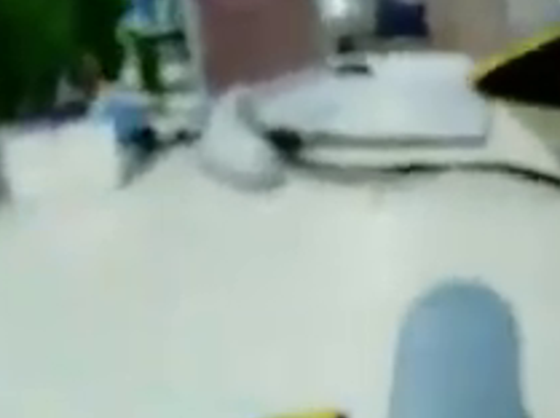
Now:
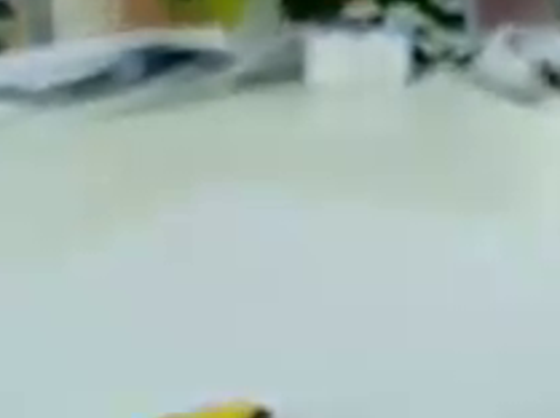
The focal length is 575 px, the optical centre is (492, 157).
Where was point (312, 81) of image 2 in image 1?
[19, 197]
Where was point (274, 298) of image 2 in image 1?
out of view
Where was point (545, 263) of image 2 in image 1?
out of view
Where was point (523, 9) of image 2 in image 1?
[276, 59]
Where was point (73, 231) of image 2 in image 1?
out of view
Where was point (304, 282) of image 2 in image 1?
out of view
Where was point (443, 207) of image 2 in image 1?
out of view
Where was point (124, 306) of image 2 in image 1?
out of view
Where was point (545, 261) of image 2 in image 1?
out of view
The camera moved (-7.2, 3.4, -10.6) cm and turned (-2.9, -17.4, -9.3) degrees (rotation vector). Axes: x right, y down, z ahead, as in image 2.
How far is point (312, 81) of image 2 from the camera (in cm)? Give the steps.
In image 1: (19, 197)
Lens distortion: too large to triangulate
Depth by eye ≈ 52.1 cm
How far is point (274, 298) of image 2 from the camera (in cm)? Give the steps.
In image 1: out of view, so can't triangulate
Depth by eye ≈ 17.5 cm
